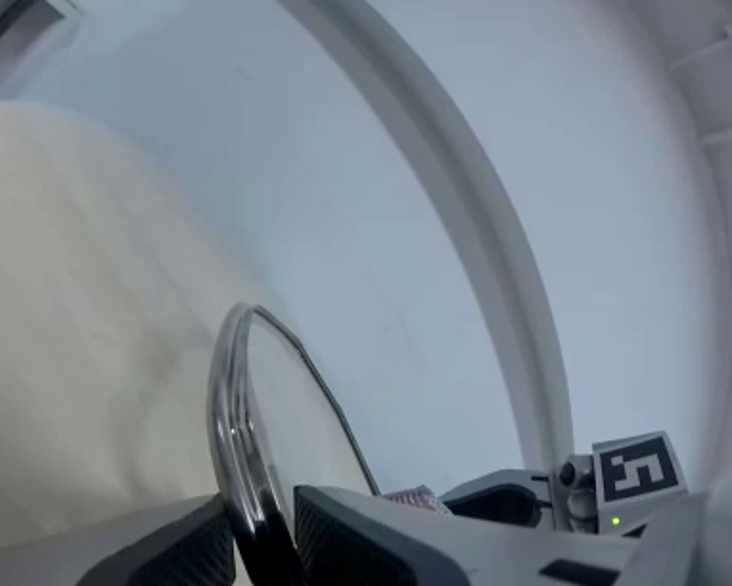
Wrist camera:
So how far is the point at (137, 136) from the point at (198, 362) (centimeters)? 103.4 centimeters
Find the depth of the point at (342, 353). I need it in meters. 0.922 meters
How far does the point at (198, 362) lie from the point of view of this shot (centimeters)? 19.8 centimeters
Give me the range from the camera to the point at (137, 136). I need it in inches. 29.7 inches
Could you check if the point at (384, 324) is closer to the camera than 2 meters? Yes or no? Yes
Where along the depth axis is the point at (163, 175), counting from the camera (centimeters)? 39.8 centimeters
